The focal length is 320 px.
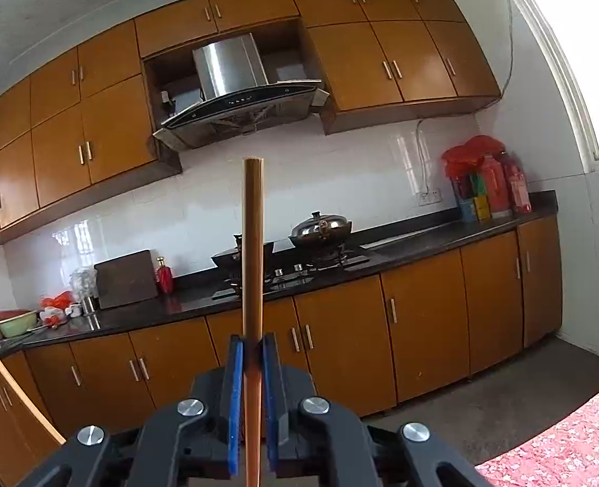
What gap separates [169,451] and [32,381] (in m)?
1.991

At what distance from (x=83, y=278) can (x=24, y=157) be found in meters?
0.873

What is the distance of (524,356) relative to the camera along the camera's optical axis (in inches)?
57.05

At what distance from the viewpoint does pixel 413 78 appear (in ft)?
5.000

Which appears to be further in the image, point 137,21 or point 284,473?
point 137,21

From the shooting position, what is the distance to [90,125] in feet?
4.628

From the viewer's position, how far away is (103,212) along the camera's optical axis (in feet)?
5.927

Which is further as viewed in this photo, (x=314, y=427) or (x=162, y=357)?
(x=162, y=357)

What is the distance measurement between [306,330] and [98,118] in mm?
1525

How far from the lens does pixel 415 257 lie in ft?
4.417

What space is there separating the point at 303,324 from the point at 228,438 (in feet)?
4.254

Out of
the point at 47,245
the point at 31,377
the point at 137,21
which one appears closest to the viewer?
the point at 31,377

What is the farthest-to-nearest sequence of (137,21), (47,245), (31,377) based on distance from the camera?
(47,245)
(137,21)
(31,377)

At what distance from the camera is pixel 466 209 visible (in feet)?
5.778

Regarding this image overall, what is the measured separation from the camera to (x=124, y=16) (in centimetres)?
147.2

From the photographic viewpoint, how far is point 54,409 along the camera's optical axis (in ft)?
4.140

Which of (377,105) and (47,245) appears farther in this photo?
(47,245)

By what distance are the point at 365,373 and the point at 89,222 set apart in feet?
6.165

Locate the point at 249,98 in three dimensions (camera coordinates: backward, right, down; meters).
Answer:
(-1.400, -0.213, -0.678)

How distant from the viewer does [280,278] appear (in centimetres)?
143.8

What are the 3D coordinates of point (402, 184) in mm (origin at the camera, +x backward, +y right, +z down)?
(-1918, 639, -365)

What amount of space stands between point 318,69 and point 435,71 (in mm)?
667

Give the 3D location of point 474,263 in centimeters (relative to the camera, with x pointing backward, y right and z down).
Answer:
(-136.7, 83.2, 7.9)
